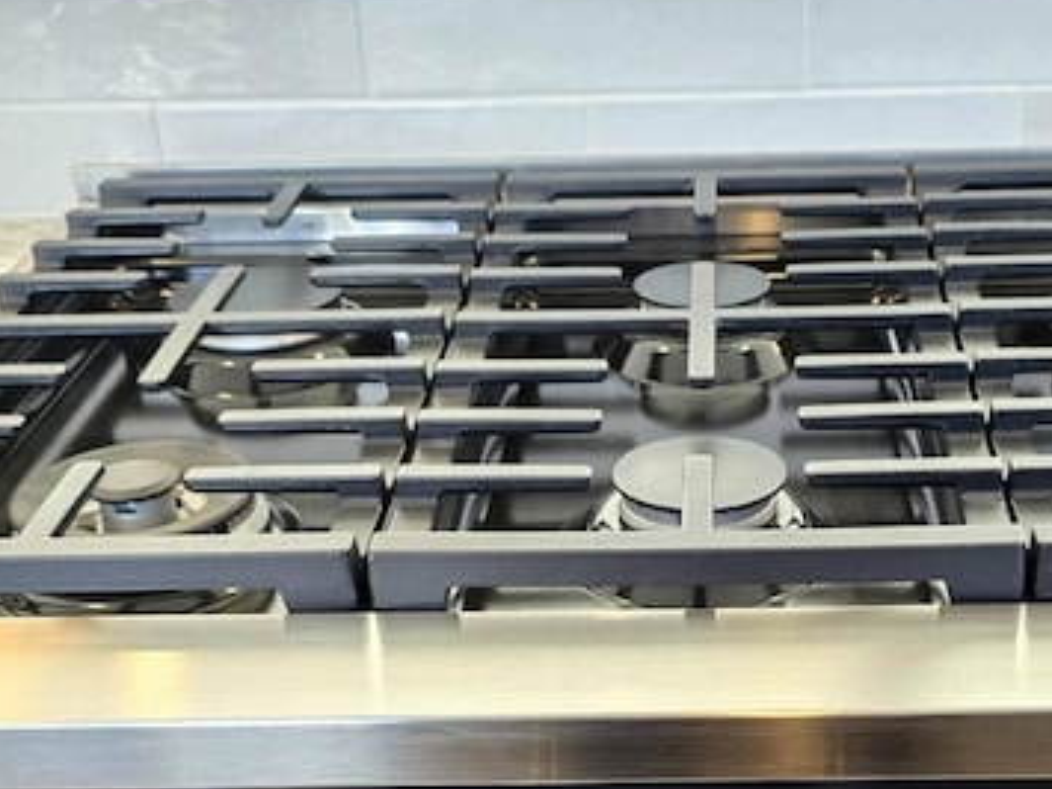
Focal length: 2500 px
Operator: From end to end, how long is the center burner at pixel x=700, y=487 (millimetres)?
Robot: close to 78 millimeters
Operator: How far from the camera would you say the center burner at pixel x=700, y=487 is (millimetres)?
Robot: Close to 1106 millimeters.
